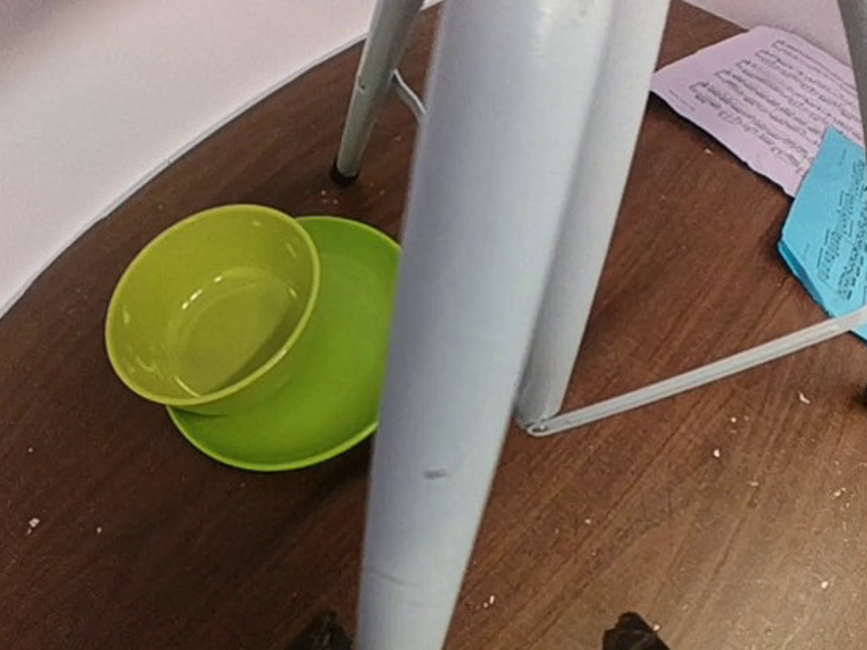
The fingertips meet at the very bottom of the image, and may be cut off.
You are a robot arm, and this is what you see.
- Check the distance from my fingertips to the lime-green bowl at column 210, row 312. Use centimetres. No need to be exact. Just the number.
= 24
